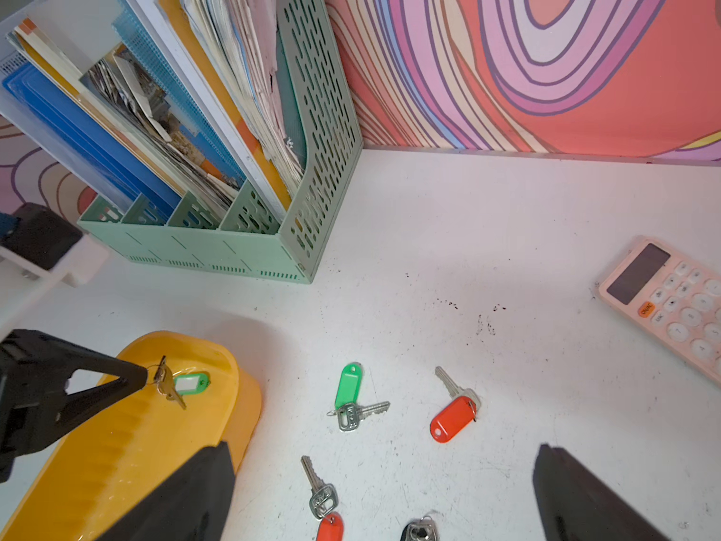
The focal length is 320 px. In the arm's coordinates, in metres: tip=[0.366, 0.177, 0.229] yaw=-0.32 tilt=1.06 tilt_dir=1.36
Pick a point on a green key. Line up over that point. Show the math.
Green key: pixel (351, 379)
Going straight down, the gripper lands at: (435, 498)
Offset right in the picture ≈ -0.081 m
Offset up in the picture ≈ 0.099 m
Picture right, in the arm's axes = (cos(yaw), sin(yaw)) = (cos(-0.32), sin(-0.32)) = (0.949, -0.315)
Picture up, in the arm's axes = (-sin(yaw), cos(yaw)) = (0.315, 0.949)
Move = offset right · picture right + offset up · picture up = -0.081 · (0.949, -0.315) + 0.099 · (0.315, 0.949) = (-0.046, 0.119) m
Target = tip + move = (0.366, 0.177) + (-0.046, 0.119) = (0.320, 0.296) m
Length of the move = √((-0.046)² + 0.119²) = 0.128 m
Already lined up (within 0.02 m)? 0.128 ≥ 0.02, so no
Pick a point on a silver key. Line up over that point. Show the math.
Silver key: pixel (351, 412)
Going straight down, the gripper lands at: (435, 498)
Offset right in the picture ≈ -0.079 m
Offset up in the picture ≈ 0.067 m
Picture right, in the arm's axes = (cos(yaw), sin(yaw)) = (cos(-0.32), sin(-0.32)) = (0.949, -0.315)
Picture up, in the arm's axes = (-sin(yaw), cos(yaw)) = (0.315, 0.949)
Move = offset right · picture right + offset up · picture up = -0.079 · (0.949, -0.315) + 0.067 · (0.315, 0.949) = (-0.054, 0.088) m
Target = tip + move = (0.366, 0.177) + (-0.054, 0.088) = (0.312, 0.265) m
Length of the move = √((-0.054)² + 0.088²) = 0.103 m
Already lined up (within 0.02 m)? 0.103 ≥ 0.02, so no
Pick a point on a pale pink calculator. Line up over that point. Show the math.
Pale pink calculator: pixel (715, 323)
Going straight down, the gripper lands at: (435, 498)
Offset right in the picture ≈ 0.256 m
Offset up in the picture ≈ 0.122 m
Picture right, in the arm's axes = (cos(yaw), sin(yaw)) = (cos(-0.32), sin(-0.32)) = (0.949, -0.315)
Picture up, in the arm's axes = (-sin(yaw), cos(yaw)) = (0.315, 0.949)
Move = offset right · picture right + offset up · picture up = 0.256 · (0.949, -0.315) + 0.122 · (0.315, 0.949) = (0.281, 0.035) m
Target = tip + move = (0.366, 0.177) + (0.281, 0.035) = (0.647, 0.212) m
Length of the move = √(0.281² + 0.035²) = 0.283 m
Already lined up (within 0.02 m)? 0.283 ≥ 0.02, so no
